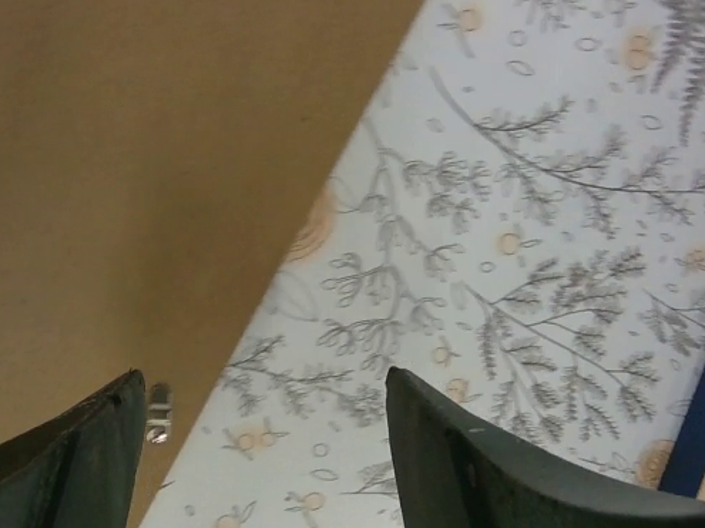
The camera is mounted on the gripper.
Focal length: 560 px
Input: In a left-right flipped copy of this image, is the gripper to the right or left of the dark blue strip?
[A] left
[B] right
Output: [B] right
Input: Someone who gets it wrong says the dark blue strip is on which side of the gripper in the camera view, right or left?
[A] right
[B] left
Output: [B] left
